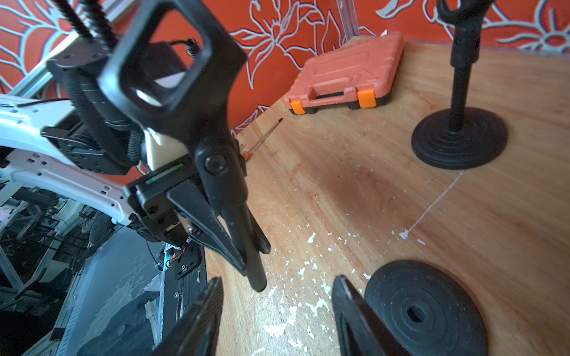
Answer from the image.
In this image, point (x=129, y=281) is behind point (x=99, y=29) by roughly 43.3 cm.
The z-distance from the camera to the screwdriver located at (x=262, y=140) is 61.2 cm.
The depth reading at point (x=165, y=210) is 15.9 cm.
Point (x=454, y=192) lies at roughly 28.3 cm from the camera.
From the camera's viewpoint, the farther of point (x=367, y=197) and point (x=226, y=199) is point (x=367, y=197).
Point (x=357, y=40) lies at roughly 68.2 cm from the camera.
